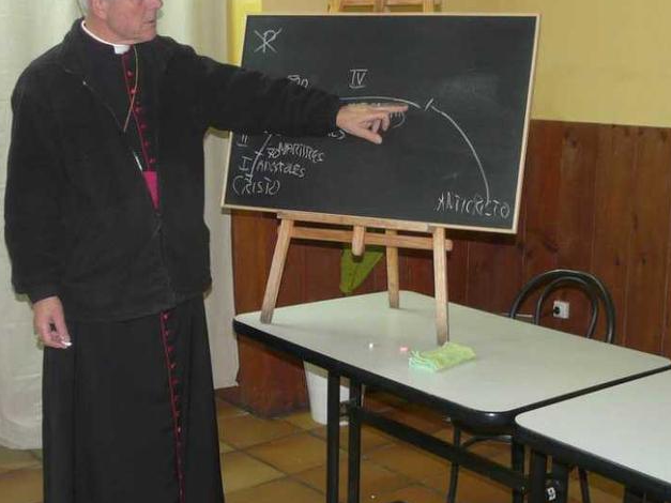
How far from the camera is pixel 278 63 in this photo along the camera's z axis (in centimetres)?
286

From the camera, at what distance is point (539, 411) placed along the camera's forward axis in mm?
1917

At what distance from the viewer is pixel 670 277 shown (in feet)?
11.4

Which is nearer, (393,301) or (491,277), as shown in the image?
(393,301)

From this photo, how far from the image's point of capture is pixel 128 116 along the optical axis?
7.12ft

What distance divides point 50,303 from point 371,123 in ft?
3.27

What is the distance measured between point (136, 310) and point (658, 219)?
216 cm

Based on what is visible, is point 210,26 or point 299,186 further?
point 210,26

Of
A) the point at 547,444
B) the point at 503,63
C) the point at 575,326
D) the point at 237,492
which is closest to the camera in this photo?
the point at 547,444

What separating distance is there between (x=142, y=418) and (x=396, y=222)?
0.88 m

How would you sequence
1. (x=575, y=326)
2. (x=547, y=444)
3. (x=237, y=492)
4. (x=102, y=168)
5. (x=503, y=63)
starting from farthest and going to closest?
(x=575, y=326)
(x=237, y=492)
(x=503, y=63)
(x=102, y=168)
(x=547, y=444)

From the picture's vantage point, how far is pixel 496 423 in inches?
76.5

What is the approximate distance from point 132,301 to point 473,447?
6.30 feet

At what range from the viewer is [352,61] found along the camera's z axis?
2.75m

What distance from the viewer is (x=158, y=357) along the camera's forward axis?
223 centimetres

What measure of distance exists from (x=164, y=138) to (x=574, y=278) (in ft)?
4.47

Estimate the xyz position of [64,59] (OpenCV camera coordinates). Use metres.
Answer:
(-0.62, -0.44, 2.14)

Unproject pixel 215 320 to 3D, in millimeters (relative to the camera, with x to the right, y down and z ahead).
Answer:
(-503, 290, 3892)

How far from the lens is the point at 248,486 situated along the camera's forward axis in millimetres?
3305

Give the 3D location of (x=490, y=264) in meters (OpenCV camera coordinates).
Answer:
(0.72, 0.06, 4.28)

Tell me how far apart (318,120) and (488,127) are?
18.3 inches

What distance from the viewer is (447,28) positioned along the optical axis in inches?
103

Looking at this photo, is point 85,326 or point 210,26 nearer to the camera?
point 85,326
